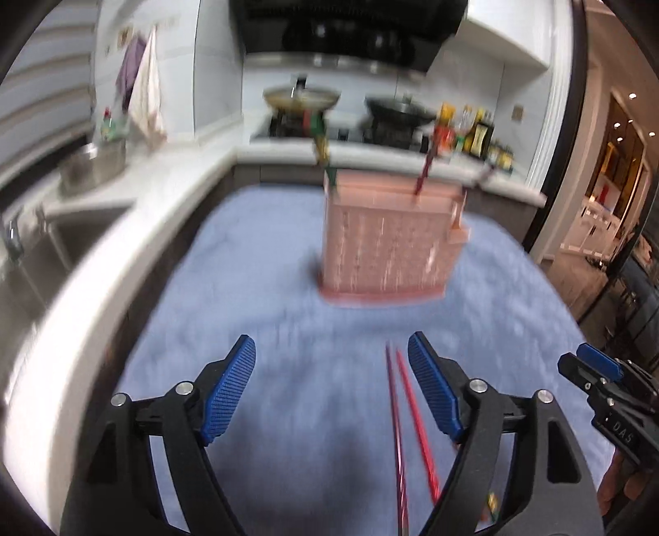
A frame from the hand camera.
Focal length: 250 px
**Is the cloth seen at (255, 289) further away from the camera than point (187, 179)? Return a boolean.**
False

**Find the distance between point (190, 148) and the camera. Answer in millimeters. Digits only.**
673

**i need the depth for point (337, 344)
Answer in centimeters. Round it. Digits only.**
27

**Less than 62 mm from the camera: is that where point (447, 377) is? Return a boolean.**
False

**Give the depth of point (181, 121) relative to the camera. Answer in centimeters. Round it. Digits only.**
61

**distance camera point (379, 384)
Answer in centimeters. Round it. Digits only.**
24

